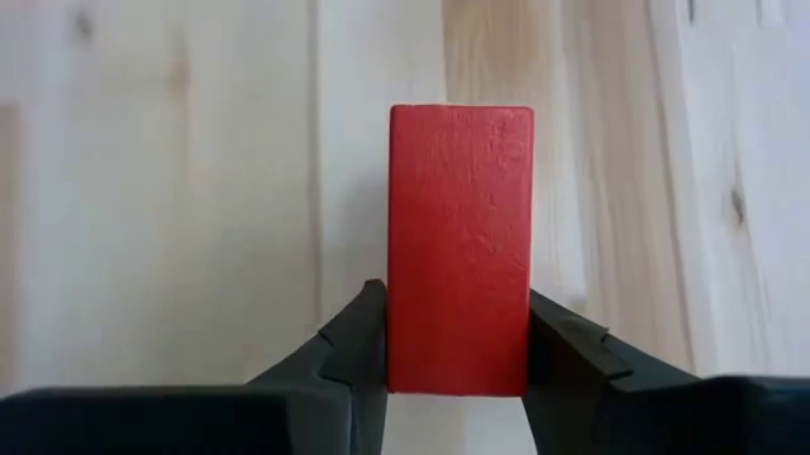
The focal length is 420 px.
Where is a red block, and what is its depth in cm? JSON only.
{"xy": [460, 191], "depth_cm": 8.5}
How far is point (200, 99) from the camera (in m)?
0.138
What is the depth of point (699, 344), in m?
0.138
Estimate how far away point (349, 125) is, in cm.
14.0
